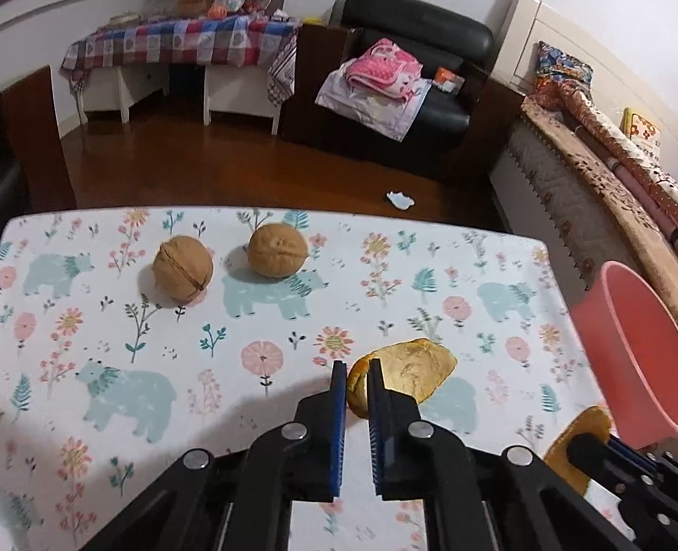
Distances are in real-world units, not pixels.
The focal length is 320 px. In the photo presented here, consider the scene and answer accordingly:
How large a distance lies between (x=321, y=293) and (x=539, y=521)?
17.5cm

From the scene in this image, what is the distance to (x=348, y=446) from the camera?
144mm

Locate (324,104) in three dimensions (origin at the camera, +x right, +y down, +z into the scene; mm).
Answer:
(-64, -651, 1090)

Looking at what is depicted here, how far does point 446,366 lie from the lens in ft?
0.463

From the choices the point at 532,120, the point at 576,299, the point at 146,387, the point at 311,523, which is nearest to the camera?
the point at 311,523

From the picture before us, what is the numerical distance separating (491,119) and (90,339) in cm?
134.5

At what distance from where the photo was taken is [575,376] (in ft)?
0.632

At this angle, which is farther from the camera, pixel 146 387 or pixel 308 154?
pixel 308 154

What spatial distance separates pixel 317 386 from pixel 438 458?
0.359 ft

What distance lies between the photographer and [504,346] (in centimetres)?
20.3

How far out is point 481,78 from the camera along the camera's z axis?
1.010 meters

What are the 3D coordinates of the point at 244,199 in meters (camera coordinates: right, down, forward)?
(-0.319, -0.257, 1.018)

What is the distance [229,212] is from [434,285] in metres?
0.157

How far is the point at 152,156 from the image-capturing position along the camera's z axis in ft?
3.645

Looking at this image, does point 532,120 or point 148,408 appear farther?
point 532,120

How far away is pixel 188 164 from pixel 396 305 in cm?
118.4

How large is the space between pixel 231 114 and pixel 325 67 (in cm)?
62.9

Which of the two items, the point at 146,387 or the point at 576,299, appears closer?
the point at 146,387

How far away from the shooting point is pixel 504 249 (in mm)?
265

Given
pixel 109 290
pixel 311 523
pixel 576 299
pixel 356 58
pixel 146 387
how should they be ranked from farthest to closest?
1. pixel 356 58
2. pixel 576 299
3. pixel 109 290
4. pixel 146 387
5. pixel 311 523

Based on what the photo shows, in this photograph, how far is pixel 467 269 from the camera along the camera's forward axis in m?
0.242

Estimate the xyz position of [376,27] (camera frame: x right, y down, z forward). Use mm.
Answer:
(163, -1243, 1229)

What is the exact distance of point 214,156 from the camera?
45.55 inches
